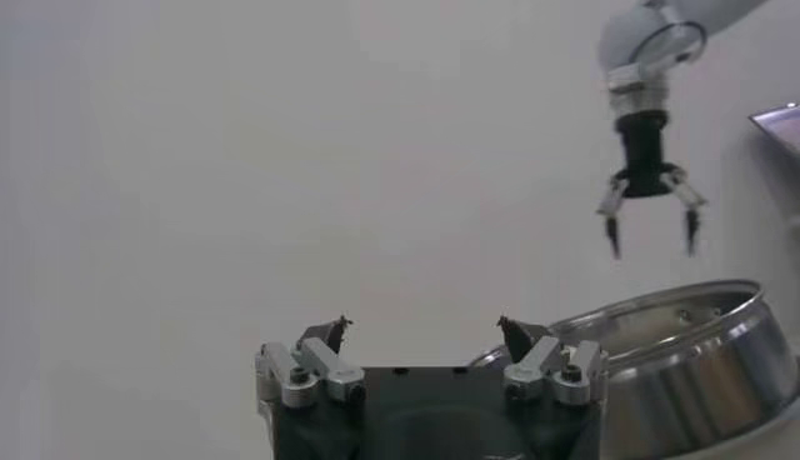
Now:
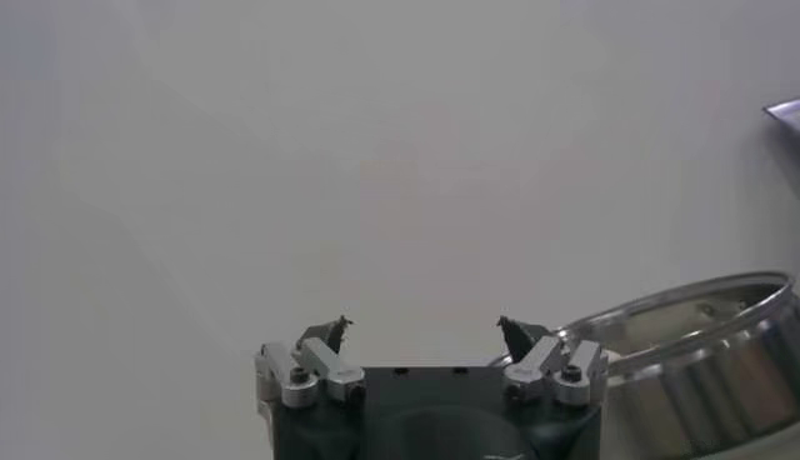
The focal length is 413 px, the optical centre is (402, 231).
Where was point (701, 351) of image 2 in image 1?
[675, 357]
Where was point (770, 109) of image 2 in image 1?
[756, 118]
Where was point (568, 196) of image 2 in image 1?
[556, 198]
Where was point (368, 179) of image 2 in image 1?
[358, 174]
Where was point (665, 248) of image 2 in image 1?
[649, 251]
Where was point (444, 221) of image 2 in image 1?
[433, 219]
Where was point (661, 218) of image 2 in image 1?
[647, 221]
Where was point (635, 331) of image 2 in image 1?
[615, 333]
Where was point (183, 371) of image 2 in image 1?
[168, 361]
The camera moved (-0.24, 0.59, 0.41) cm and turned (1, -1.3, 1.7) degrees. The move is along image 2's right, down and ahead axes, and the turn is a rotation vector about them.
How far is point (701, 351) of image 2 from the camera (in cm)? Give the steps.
Same point in image 1: (675, 357)
Lens distortion: small
Corrected for the turn = (675, 357) rotated by (-1, 1.3, -1.7) degrees = (694, 358)
Shift in x = 694 - 701 = -7 px, too small to triangulate
Estimated depth ≈ 27.9 cm
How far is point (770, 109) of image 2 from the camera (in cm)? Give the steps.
Same point in image 1: (756, 118)
Lens distortion: small
Corrected for the turn = (756, 118) rotated by (-1, 1.3, -1.7) degrees = (767, 113)
Shift in y = 113 - 109 = 4 px, too small to triangulate
Estimated depth ≈ 98.7 cm
